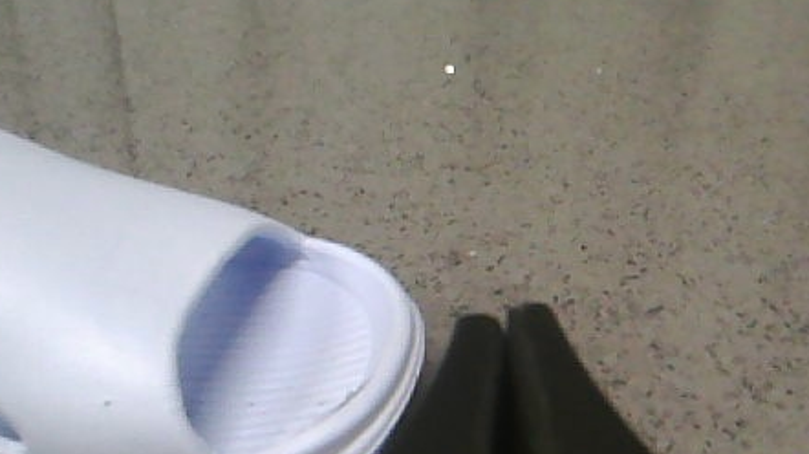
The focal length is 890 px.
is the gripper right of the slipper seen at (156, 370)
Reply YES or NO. YES
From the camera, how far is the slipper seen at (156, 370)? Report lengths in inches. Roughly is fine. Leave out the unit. 7
